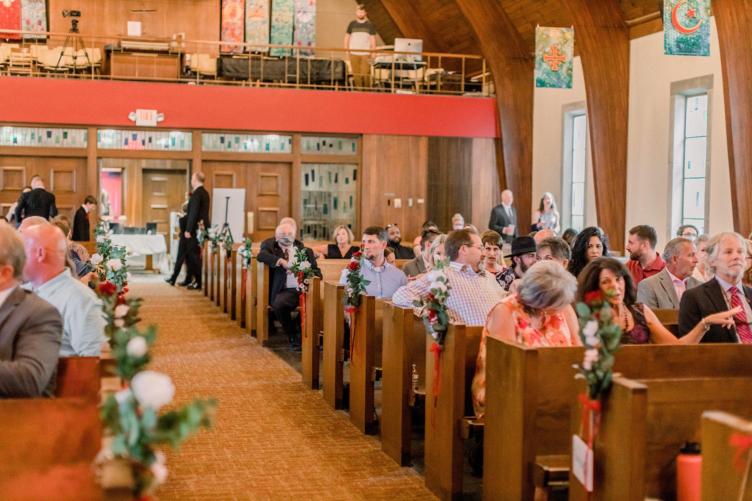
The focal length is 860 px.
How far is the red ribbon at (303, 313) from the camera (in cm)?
680.9
